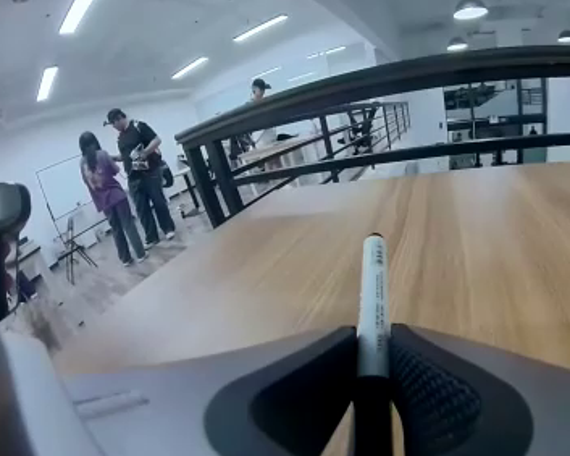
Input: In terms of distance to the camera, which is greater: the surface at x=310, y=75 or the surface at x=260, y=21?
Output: the surface at x=310, y=75
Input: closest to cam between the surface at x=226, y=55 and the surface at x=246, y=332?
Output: the surface at x=246, y=332
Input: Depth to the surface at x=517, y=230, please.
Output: 0.19 m
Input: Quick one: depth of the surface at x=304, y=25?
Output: 3.90 m
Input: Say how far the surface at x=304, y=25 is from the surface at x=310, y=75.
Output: 1.00 m
